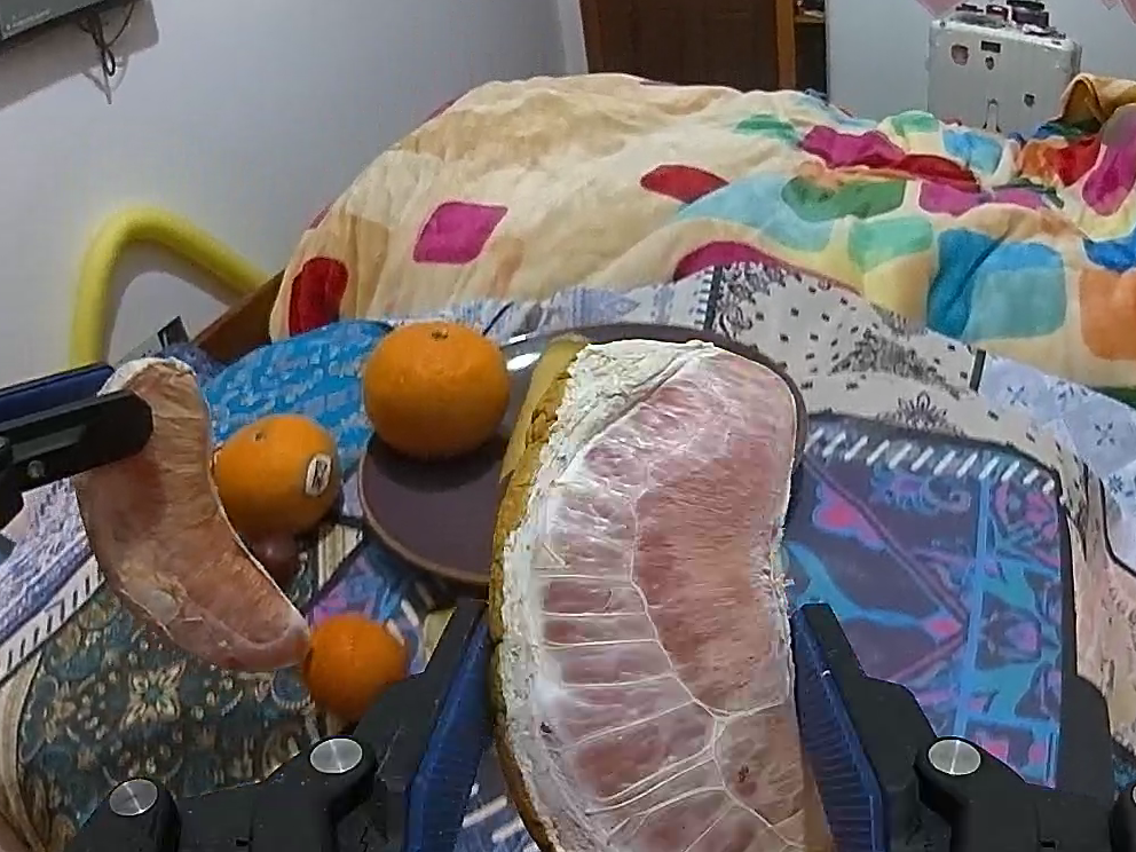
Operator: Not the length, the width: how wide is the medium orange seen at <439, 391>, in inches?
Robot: Something like 2.5 in.
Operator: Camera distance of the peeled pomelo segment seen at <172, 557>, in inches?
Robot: Maybe 6.4 in.
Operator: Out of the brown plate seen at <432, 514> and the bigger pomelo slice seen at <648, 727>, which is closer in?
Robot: The closer one is the bigger pomelo slice.
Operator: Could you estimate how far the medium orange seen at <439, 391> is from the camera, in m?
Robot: 0.285 m.
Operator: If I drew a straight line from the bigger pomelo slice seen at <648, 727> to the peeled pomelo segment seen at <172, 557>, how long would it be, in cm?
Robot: The distance is about 14.6 cm.
